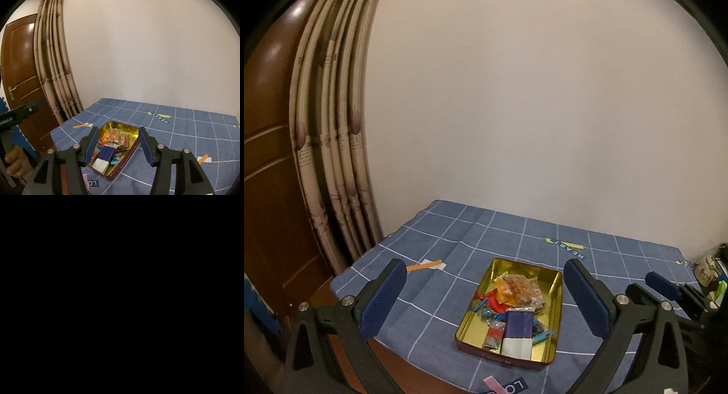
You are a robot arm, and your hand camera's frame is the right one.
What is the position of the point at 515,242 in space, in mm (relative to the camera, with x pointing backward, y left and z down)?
(-576, -96, 115)

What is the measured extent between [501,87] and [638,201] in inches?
25.48

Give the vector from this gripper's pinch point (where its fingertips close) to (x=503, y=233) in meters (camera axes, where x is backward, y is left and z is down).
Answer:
(-0.486, -0.062, 0.055)

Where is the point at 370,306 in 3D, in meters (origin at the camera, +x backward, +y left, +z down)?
(-0.061, 0.050, 0.044)

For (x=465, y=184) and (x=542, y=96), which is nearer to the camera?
(x=542, y=96)

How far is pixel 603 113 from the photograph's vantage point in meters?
0.462

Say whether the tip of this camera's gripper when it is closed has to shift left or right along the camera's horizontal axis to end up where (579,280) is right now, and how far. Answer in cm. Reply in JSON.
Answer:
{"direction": "right", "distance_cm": 5.0}

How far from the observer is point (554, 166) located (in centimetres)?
59.8

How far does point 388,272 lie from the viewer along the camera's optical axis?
0.084 metres

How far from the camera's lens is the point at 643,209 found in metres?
0.530

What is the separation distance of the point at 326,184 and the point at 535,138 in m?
0.977

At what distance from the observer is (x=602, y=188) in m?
0.566

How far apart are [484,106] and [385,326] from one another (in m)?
0.700

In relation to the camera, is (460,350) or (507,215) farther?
(507,215)

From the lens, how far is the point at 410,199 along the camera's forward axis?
0.886m

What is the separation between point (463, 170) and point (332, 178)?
0.677 meters

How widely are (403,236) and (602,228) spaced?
2.377 ft

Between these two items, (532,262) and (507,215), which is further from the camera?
(507,215)

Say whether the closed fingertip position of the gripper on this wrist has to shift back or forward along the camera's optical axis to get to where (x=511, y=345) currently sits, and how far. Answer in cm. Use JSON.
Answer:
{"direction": "forward", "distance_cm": 12.9}

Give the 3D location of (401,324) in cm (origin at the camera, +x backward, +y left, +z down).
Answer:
(-29.5, 17.0, 23.9)

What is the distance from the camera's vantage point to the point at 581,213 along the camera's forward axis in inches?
24.85

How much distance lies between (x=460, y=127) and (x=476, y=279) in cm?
52.3

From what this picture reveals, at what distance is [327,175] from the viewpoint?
2.154 ft

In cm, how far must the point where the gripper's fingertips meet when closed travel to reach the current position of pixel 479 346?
27.0

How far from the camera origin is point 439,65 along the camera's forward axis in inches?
22.00

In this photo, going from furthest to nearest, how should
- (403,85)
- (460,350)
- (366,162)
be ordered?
(366,162) > (403,85) > (460,350)

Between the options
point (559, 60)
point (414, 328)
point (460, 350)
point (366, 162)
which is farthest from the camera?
point (366, 162)
